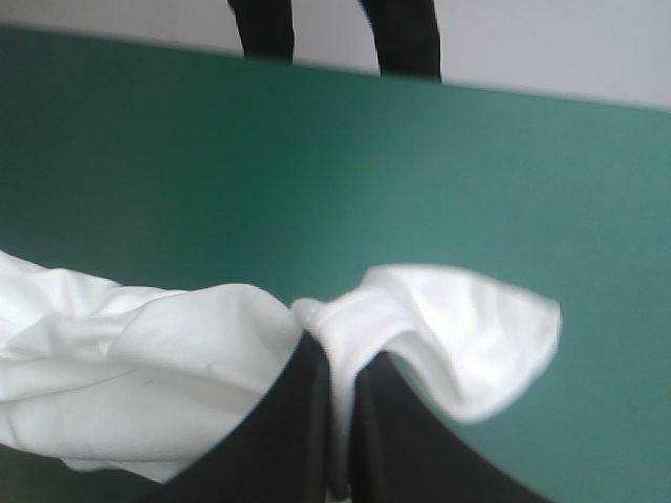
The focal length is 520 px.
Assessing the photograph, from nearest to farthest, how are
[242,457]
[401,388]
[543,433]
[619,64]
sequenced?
[242,457] → [401,388] → [543,433] → [619,64]

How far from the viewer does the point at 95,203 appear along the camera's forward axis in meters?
0.55

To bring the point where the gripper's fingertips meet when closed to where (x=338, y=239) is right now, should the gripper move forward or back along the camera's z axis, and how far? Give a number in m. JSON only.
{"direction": "forward", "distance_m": 0.400}

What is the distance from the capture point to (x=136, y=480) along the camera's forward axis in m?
0.43

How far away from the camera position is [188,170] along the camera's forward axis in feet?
1.86

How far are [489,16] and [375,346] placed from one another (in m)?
1.71

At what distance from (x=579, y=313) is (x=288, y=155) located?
0.33m

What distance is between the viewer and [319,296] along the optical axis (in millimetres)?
496

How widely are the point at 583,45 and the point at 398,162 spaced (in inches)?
50.09

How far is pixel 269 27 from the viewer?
1.18m

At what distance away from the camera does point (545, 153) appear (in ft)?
1.81

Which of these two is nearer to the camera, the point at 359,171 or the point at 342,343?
the point at 342,343

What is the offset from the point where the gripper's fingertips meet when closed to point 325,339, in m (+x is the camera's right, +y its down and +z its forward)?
(-0.003, -0.009, -0.013)

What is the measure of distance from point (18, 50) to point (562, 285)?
69.2cm

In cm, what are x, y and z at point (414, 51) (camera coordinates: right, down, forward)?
(17.3, -37.6, 111.5)

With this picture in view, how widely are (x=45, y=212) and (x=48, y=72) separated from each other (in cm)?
19.7

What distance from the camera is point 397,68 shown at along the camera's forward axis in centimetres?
115.7

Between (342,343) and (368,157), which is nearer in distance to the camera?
(342,343)

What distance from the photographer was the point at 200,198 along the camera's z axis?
552mm

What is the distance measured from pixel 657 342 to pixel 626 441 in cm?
9.5

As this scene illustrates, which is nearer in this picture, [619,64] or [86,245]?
[86,245]

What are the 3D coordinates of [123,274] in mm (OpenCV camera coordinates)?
(-209, 47, 516)

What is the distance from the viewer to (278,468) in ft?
0.22

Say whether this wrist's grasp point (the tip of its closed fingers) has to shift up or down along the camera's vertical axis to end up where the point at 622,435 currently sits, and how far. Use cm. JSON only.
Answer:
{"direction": "down", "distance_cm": 14.0}

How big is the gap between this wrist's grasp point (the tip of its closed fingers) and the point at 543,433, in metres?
0.38

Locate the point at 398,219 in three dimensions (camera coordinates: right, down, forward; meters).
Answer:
(0.066, -0.008, 0.529)

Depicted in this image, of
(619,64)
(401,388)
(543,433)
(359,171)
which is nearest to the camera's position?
(401,388)
